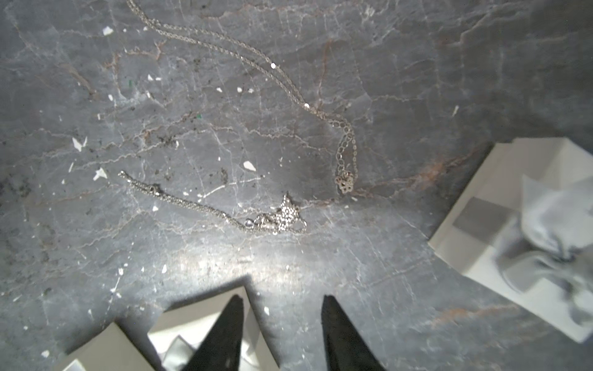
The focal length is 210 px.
Current distance from fingertips to the box located at (x=470, y=245)? Round it.

Measured at the fingertips, my distance to the box located at (x=470, y=245) is 4 inches.

